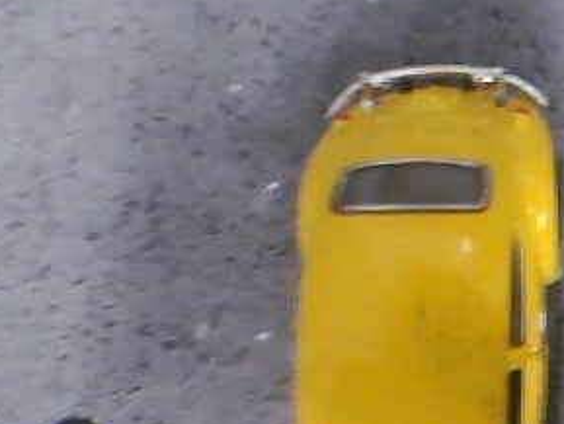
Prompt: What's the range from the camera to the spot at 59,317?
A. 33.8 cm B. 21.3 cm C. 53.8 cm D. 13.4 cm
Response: B. 21.3 cm

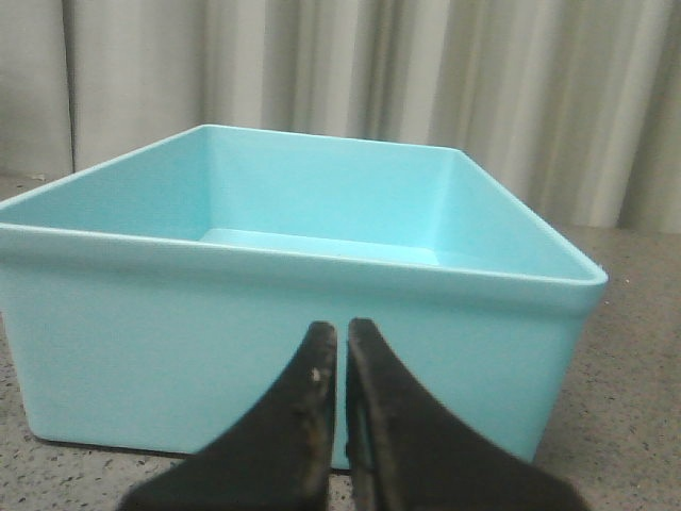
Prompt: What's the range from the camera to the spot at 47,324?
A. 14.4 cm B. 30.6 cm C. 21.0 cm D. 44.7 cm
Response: C. 21.0 cm

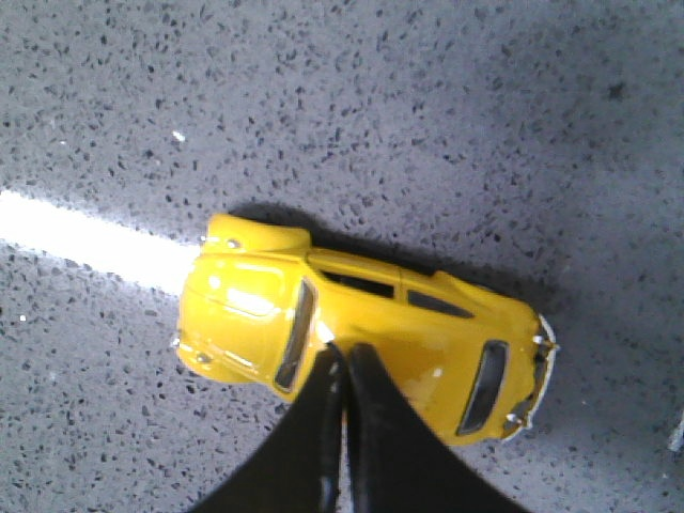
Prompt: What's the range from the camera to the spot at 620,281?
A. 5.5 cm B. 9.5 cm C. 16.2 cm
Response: C. 16.2 cm

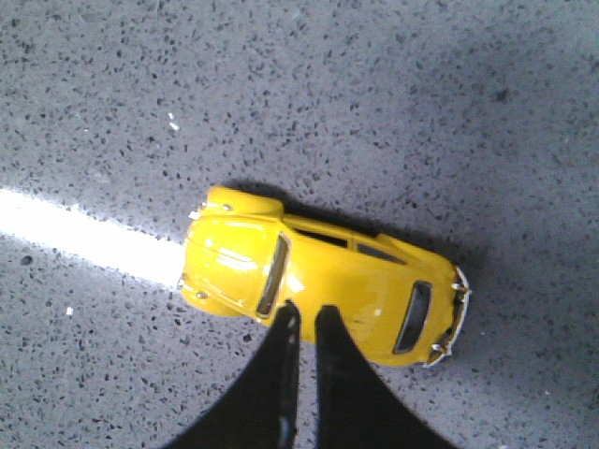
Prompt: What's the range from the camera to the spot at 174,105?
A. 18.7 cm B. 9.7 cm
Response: A. 18.7 cm

